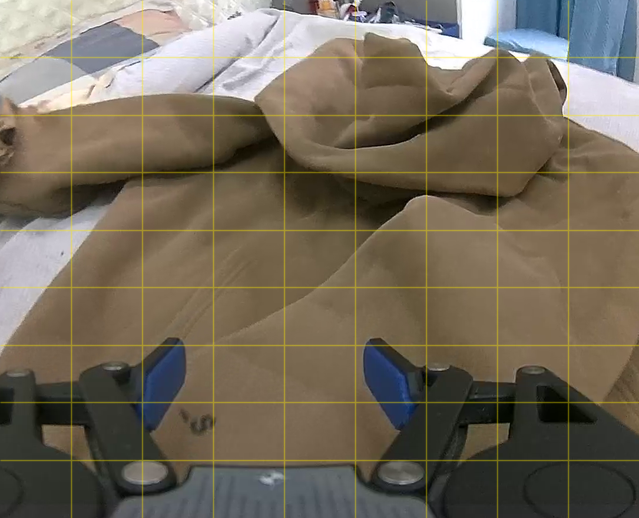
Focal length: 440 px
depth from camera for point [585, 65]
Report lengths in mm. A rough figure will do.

approx. 1244 millimetres

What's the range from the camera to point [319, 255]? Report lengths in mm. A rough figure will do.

approx. 336 millimetres

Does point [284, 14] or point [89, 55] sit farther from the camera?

point [284, 14]

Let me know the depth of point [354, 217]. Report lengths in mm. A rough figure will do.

approx. 372 millimetres

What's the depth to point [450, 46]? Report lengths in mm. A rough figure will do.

approx. 747 millimetres

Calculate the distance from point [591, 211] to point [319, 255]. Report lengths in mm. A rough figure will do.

approx. 236 millimetres

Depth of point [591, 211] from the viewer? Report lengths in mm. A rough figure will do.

approx. 321 millimetres

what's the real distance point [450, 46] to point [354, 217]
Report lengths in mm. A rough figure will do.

approx. 574 millimetres

